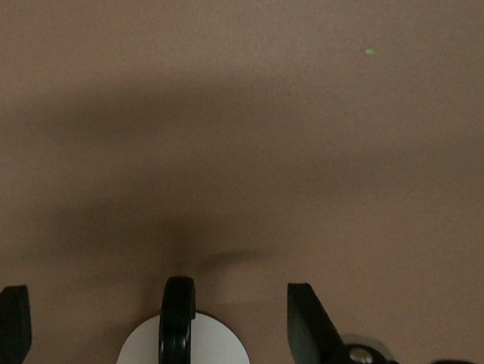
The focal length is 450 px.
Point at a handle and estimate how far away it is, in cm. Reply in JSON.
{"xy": [176, 326], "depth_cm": 23.7}
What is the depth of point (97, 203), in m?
0.294
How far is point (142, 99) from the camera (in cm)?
28.2
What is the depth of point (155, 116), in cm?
28.3
